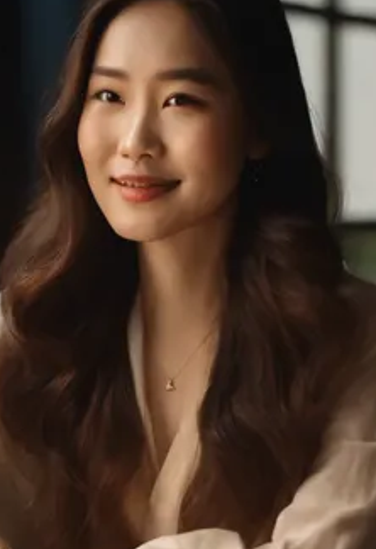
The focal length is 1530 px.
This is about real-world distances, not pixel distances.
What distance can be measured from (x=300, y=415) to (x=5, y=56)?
1393mm

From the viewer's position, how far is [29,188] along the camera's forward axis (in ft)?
9.18

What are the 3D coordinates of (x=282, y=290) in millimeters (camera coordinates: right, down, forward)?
(102, 18, 1667)

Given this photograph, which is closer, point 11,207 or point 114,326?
point 114,326

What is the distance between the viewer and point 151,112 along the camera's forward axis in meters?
1.59

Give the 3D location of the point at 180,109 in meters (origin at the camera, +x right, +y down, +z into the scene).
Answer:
(-0.01, -0.17, 1.60)

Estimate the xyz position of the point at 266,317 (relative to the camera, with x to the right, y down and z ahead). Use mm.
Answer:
(86, 47, 1661)

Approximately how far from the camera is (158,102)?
160 centimetres

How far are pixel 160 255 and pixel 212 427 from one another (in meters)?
0.21

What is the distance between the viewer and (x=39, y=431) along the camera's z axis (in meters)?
1.76

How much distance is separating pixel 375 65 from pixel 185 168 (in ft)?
7.66

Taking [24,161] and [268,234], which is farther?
[24,161]

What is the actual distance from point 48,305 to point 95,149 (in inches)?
8.9

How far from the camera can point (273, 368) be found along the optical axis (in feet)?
5.37

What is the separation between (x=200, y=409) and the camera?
1.68m

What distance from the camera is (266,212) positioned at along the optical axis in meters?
1.71

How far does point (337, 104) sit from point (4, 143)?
118cm

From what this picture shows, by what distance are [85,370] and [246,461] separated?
254mm

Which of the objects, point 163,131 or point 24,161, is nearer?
point 163,131

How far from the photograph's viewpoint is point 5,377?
1.78 metres

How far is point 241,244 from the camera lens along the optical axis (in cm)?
171
